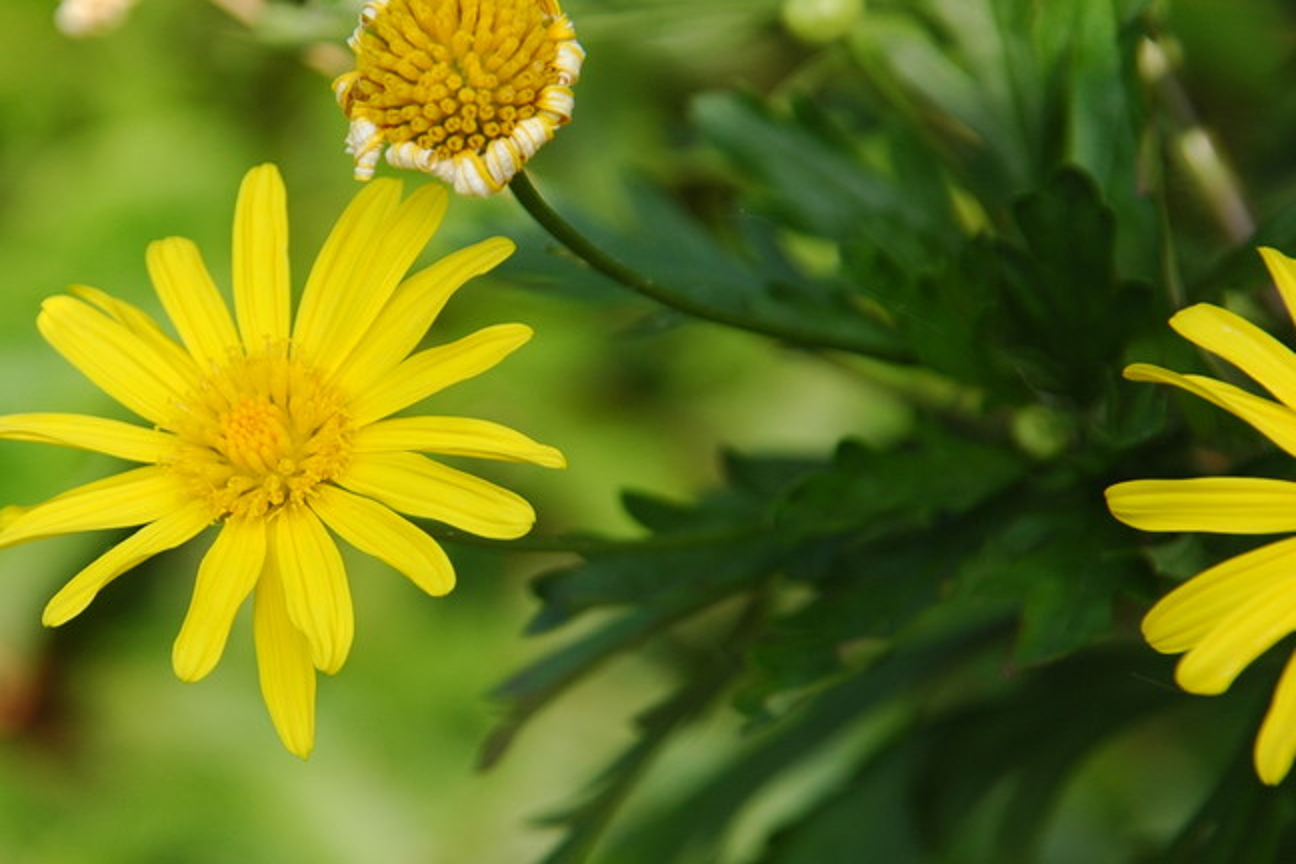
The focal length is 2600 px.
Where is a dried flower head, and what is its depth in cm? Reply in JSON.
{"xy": [459, 75], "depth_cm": 21.6}
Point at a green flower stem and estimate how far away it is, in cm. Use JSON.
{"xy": [677, 299], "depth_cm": 21.9}
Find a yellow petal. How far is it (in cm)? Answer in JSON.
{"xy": [83, 435], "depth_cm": 23.3}
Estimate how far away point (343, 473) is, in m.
0.231
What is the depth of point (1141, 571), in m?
0.229
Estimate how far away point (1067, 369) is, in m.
0.237
